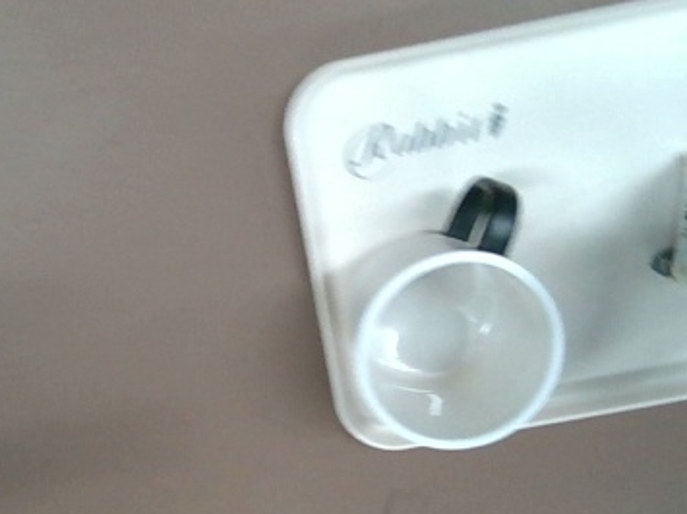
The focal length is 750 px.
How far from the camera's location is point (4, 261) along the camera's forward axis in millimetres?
405

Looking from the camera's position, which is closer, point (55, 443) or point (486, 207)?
point (486, 207)

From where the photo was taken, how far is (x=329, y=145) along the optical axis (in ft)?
1.346

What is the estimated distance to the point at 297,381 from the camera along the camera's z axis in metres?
0.436

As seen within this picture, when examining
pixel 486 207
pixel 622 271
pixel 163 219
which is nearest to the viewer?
pixel 486 207

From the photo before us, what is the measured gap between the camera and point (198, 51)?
396 millimetres

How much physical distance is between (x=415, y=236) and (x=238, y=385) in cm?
13.2

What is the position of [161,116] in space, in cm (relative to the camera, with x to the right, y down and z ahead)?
(-9.8, -7.5, 40.0)

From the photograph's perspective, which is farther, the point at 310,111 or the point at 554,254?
the point at 554,254

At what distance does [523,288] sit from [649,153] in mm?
115

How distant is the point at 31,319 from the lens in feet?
1.352

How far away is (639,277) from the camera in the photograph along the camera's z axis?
1.451 feet

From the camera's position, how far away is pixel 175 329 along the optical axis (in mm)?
422

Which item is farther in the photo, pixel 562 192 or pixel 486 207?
pixel 562 192

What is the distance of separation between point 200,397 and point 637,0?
1.041 ft

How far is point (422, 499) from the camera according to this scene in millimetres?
458

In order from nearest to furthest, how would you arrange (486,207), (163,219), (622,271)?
(486,207)
(163,219)
(622,271)

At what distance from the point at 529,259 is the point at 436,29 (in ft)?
0.443

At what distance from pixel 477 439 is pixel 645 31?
22.9 centimetres

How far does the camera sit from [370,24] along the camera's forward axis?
1.322 ft

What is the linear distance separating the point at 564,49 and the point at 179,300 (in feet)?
0.806

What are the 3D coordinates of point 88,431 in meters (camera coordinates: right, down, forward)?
(-0.152, 0.104, 0.428)

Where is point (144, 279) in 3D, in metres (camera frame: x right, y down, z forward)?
(-0.113, 0.013, 0.415)
